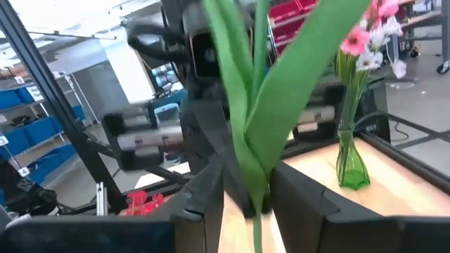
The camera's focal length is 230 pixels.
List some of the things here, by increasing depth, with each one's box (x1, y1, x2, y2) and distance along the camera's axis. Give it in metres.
- white flower: [370, 26, 390, 49]; 0.352 m
- white flower: [356, 49, 383, 72]; 0.364 m
- blue storage bin: [0, 90, 22, 110]; 2.792 m
- blue storage bin: [0, 126, 33, 159]; 2.824 m
- blue storage bin: [15, 87, 34, 103]; 3.016 m
- blue storage bin: [24, 117, 56, 145]; 3.217 m
- blue storage bin: [50, 117, 63, 134]; 3.548 m

